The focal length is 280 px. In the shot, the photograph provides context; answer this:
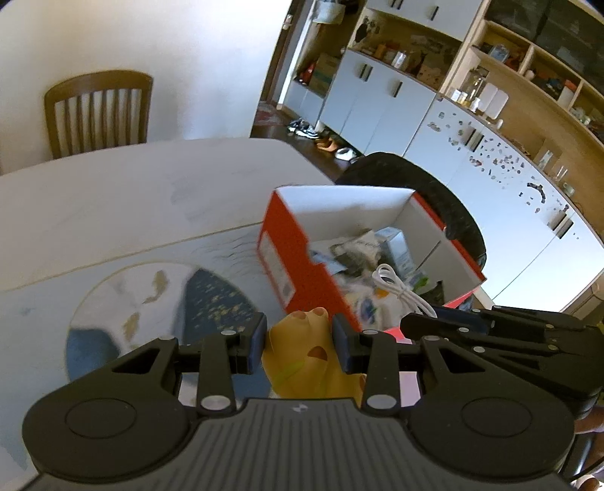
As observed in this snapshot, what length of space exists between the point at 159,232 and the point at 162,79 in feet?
3.077

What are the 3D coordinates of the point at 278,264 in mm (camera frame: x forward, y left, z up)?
(361, 27, -16)

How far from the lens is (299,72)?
103.91 inches

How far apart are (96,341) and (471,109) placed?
7.641 feet

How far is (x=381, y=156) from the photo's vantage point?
82.9 centimetres

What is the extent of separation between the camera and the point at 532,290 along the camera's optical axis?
142.4 centimetres

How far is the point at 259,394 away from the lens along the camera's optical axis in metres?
0.277

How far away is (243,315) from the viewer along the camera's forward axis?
33.7cm

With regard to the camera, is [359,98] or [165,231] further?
[359,98]

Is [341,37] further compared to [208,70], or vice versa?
[341,37]

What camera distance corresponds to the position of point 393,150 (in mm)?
2060

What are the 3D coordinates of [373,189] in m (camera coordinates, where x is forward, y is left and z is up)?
(0.429, -0.117, 0.099)

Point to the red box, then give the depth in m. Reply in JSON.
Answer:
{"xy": [287, 261], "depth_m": 0.337}

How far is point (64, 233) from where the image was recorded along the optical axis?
1.027 ft

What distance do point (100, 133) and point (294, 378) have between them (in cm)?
124.2

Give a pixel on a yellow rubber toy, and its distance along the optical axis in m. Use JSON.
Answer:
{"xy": [302, 363], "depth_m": 0.125}

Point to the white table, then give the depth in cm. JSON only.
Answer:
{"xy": [132, 189], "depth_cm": 41.6}

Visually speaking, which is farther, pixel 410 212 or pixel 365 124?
pixel 365 124

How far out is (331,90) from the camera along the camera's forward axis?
235.6 cm

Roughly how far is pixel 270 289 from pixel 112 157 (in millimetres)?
415
